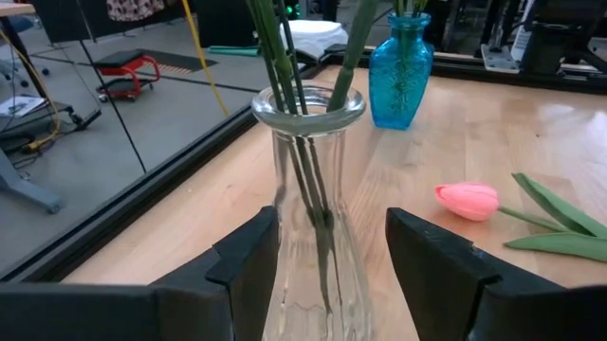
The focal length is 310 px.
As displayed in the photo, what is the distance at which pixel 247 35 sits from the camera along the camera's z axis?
385.4 cm

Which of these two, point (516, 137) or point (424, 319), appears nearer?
point (424, 319)

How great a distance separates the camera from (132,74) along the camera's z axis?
8.587 ft

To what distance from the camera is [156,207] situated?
268 millimetres

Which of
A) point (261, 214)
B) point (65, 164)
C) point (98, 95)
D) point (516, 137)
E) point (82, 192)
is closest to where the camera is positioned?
point (261, 214)

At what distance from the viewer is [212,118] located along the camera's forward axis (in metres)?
2.34

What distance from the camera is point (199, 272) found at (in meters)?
0.06

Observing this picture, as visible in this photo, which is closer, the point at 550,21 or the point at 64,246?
the point at 64,246

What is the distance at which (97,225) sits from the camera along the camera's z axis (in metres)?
0.23

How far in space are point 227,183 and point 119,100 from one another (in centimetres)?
287.4

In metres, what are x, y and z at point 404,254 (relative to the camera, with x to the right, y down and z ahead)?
(0.029, 0.024, 0.091)

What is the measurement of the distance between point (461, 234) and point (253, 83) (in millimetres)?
2958

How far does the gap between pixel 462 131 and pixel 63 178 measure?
6.861 feet

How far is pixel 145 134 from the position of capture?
2156 mm

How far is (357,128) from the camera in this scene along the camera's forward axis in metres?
0.39

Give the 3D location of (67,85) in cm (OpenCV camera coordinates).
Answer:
(-224.1, -82.9, 285.8)

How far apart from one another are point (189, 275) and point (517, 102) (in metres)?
0.54

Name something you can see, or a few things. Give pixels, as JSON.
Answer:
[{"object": "stem", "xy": [353, 47]}, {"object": "clear glass vase", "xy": [318, 189]}]
